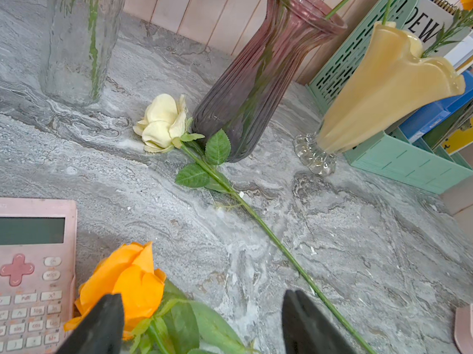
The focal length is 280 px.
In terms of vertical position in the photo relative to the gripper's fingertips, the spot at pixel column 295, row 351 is further down.
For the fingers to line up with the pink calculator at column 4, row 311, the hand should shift 0.133 m left.
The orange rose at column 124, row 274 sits 0.118 m from the gripper's fingertips.
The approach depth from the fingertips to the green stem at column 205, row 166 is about 0.249 m.
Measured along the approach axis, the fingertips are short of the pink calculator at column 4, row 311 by 0.058 m.
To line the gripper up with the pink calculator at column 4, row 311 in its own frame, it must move 0.092 m down.
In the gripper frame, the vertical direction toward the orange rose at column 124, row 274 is down.
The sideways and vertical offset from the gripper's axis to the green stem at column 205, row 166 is 0.004 m right and 0.103 m down.
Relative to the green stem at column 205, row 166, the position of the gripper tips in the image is lower.
